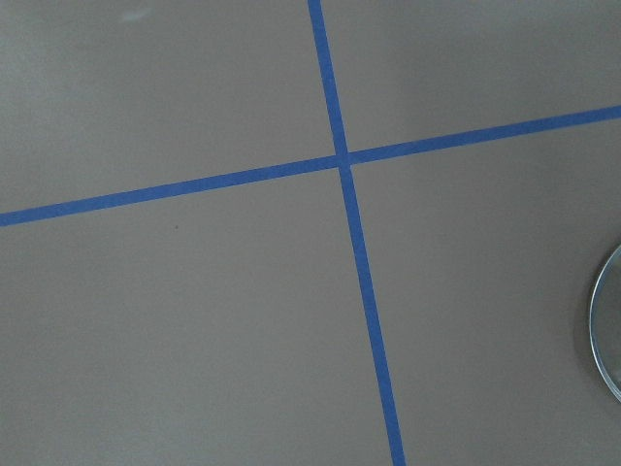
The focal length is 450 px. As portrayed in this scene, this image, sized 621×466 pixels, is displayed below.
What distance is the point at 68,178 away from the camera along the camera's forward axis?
36.0 centimetres

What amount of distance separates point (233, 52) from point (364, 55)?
10.6cm

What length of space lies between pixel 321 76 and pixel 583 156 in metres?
0.222

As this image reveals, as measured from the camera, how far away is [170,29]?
1.189 ft

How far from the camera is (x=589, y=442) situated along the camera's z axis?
1.186 feet

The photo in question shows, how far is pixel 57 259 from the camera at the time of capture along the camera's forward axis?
358mm

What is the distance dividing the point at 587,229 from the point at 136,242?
1.192 ft

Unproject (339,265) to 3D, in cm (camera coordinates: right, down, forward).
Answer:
(2.3, 2.5, 36.1)

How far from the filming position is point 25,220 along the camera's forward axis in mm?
359

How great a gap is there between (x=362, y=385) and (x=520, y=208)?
191 millimetres

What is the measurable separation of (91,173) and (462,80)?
1.008 ft

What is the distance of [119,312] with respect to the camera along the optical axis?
35.9cm

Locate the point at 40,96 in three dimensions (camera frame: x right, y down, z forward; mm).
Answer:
(-217, -111, 360)

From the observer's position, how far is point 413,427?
36.0cm

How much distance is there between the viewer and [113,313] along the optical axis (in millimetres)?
358

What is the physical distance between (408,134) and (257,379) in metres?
0.230

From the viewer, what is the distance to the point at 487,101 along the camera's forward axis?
364mm

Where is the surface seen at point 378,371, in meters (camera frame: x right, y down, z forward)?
(0.055, 0.109, 0.360)
